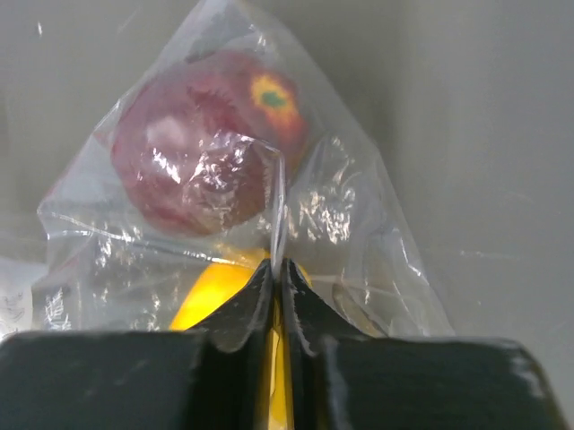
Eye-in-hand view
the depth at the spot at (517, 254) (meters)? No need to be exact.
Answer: ~0.16 meters.
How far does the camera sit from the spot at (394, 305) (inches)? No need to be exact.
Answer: ~7 inches.
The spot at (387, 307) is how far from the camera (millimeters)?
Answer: ~186 millimeters.
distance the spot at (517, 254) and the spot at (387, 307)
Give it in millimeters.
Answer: ~67 millimeters.
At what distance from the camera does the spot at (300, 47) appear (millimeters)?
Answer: ~177 millimeters.
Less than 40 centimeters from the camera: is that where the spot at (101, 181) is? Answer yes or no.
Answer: Yes.
